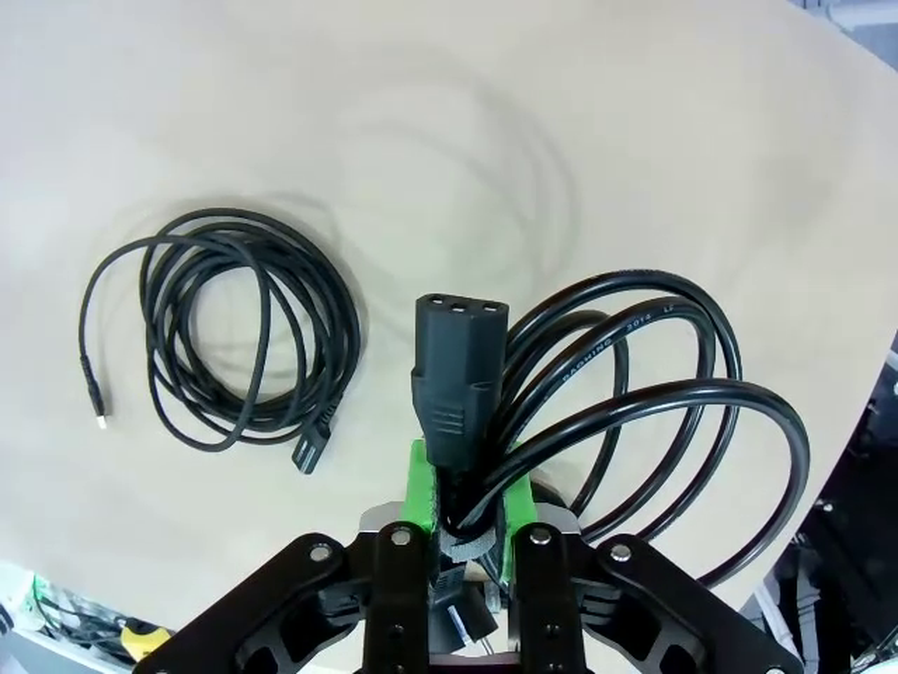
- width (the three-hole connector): 2.2 cm.
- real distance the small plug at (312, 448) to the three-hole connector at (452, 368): 19.8 cm.
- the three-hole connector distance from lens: 11.9 cm.
